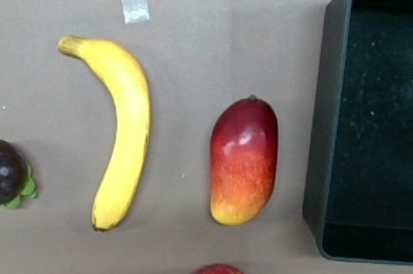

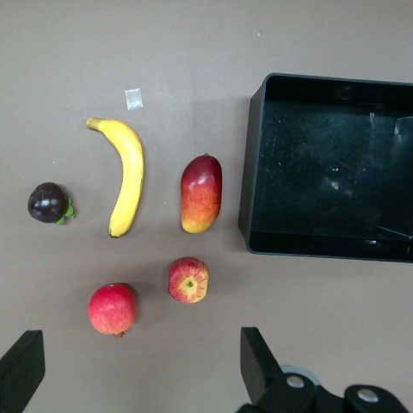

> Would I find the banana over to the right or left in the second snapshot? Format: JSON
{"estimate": "left"}
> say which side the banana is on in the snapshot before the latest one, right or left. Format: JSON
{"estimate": "left"}
